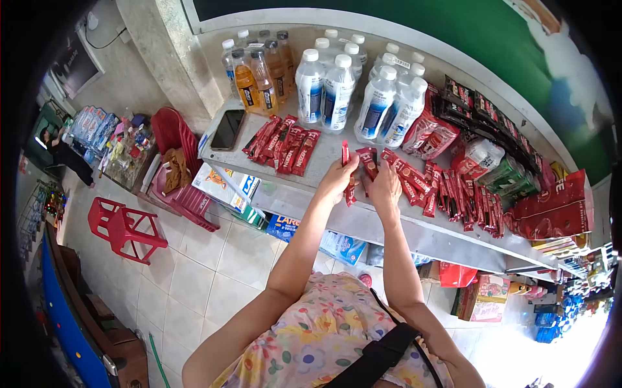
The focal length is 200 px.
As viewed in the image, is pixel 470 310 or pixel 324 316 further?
pixel 470 310

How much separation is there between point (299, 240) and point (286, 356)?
218 millimetres

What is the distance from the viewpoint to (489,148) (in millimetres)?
360

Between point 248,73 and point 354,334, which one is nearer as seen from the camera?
point 354,334

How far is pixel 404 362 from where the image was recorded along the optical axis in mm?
162

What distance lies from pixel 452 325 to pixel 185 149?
92.34 inches

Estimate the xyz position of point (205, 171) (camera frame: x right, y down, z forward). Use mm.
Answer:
(-509, -161, 757)

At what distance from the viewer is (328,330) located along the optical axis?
21.1 cm

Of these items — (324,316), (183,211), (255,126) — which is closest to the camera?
(324,316)

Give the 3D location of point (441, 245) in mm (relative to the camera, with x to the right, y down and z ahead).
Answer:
(614, 192, 873)

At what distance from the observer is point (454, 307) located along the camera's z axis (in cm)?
126.3

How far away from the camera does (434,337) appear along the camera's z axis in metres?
0.22

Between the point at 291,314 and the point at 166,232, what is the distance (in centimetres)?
172.0

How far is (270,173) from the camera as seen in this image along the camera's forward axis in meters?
0.46

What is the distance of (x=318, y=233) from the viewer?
369mm

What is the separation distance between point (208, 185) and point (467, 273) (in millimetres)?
1475

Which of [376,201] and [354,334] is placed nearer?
[354,334]

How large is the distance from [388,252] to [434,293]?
53.39 inches

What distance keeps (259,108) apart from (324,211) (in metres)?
0.35

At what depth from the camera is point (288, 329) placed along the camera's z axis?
0.21 metres

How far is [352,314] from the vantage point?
255 mm

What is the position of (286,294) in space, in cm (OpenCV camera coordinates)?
(-6.3, 15.9, 33.7)

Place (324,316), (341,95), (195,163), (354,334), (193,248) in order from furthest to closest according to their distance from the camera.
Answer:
(193,248) > (195,163) > (341,95) > (324,316) > (354,334)
